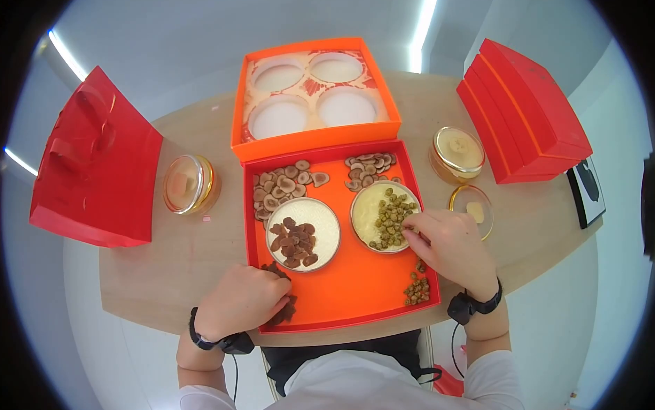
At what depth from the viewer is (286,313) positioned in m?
0.325

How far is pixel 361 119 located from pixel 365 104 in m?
0.035

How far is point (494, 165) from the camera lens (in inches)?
15.07

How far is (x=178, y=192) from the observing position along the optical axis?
345 mm

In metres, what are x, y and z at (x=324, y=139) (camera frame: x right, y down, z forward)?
(-0.004, -0.108, 0.345)

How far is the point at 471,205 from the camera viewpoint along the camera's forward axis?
13.86 inches

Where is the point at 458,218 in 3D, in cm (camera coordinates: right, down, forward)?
(16.4, 1.7, 23.3)

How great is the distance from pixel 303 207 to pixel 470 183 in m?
0.346

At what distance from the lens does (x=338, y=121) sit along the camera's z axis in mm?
393

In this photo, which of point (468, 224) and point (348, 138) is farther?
point (348, 138)

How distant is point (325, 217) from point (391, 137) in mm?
182

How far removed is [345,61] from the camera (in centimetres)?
43.0

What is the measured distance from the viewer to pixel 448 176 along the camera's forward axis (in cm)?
38.0

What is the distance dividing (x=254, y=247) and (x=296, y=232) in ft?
0.316

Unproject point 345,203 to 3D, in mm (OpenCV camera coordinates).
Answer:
(32, -3, 372)

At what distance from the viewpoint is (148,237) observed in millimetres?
367

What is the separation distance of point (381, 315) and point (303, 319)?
0.420 feet

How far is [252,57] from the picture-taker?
15.67 inches

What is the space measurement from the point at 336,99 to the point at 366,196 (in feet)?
0.681
